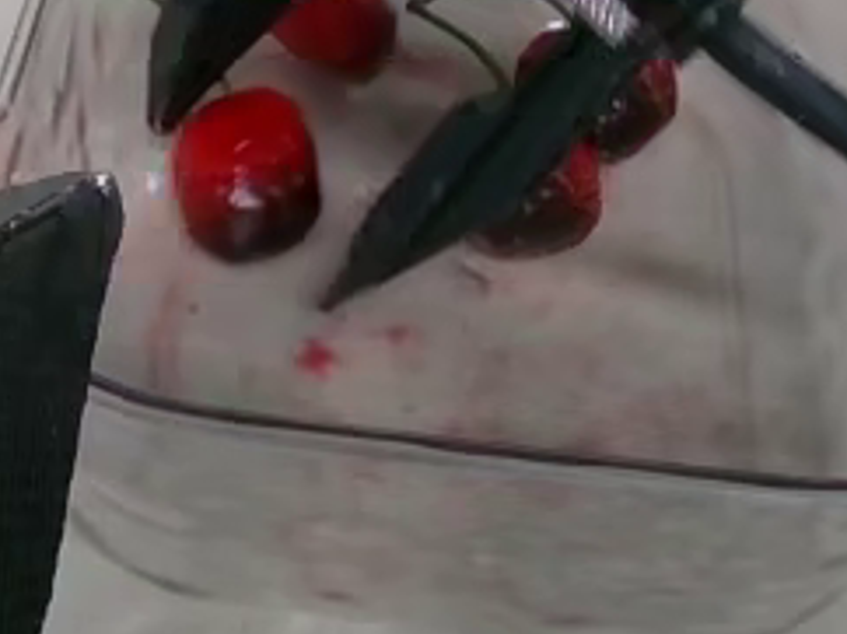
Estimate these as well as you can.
Operator: width of the cherry @ (x=243, y=159), in cm? Reply in plain English.
Robot: In reality, the cherry @ (x=243, y=159) is 2.6 cm wide.
Operator: Along the viewing direction, how far away is the cherry @ (x=243, y=159), in cm? Reply in plain English.
Robot: Looking through the camera, the cherry @ (x=243, y=159) is about 24.1 cm away.
